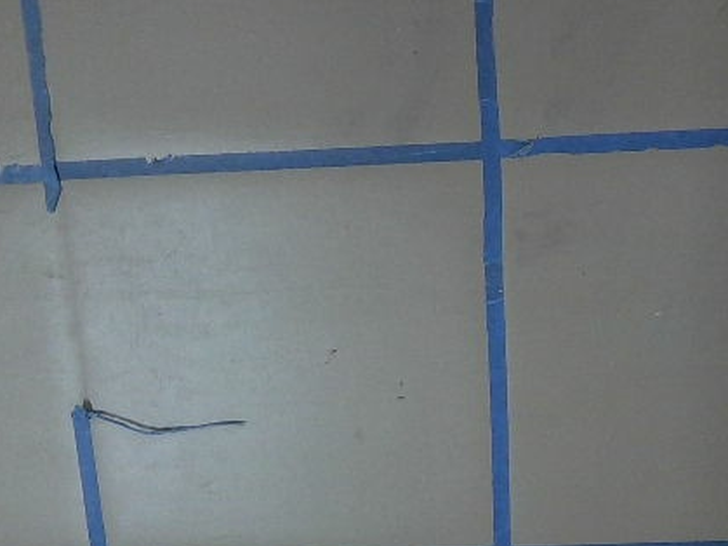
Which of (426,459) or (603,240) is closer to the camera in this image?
(603,240)

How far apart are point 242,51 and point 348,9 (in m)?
0.061

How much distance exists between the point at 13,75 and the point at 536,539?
39.7cm

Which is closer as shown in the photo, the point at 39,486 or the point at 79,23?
the point at 79,23

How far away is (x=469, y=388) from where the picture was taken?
1.514 ft

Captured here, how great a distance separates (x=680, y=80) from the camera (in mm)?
419

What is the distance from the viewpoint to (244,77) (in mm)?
447

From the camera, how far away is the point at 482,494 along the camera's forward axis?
1.547 ft

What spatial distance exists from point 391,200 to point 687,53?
0.576 feet

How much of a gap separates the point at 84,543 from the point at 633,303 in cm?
36.0

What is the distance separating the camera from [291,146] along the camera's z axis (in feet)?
1.479

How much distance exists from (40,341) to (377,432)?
0.665 ft

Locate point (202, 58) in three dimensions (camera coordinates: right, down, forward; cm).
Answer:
(-8.6, -11.6, 44.9)

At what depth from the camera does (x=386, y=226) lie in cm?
45.2

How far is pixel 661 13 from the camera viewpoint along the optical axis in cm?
41.4

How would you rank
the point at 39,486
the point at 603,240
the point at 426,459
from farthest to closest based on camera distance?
the point at 39,486 > the point at 426,459 > the point at 603,240

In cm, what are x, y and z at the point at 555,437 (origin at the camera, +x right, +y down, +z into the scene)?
(11.1, 9.6, 46.0)

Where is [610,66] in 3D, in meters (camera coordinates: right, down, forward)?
(0.131, -0.110, 0.422)

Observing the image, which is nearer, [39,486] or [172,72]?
[172,72]

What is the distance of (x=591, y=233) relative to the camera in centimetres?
43.8

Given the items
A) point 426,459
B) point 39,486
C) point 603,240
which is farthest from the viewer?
point 39,486

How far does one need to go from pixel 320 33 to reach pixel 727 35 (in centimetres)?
21.5

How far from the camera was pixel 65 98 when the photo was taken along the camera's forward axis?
1.515 feet
